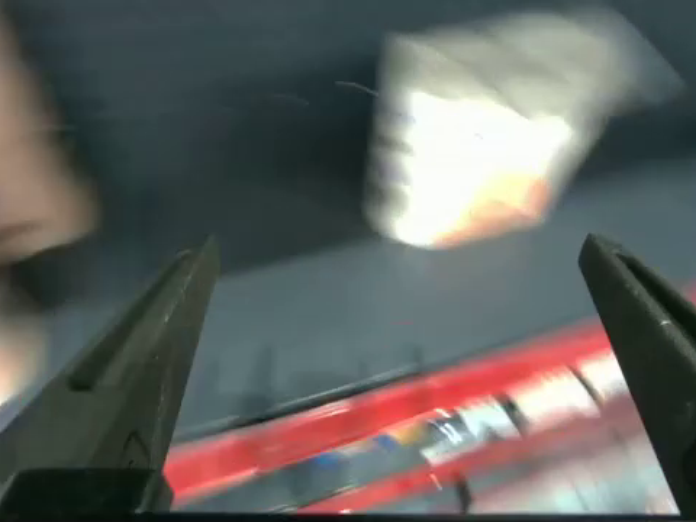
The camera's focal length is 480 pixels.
How far is the point at (596, 92) from me, looking through this camera?
33.0 centimetres

How far is the point at (208, 387) from me, looking through this camera?
34.0 centimetres

How far is the point at (476, 376) from me, looking through this camera?
35.9 centimetres

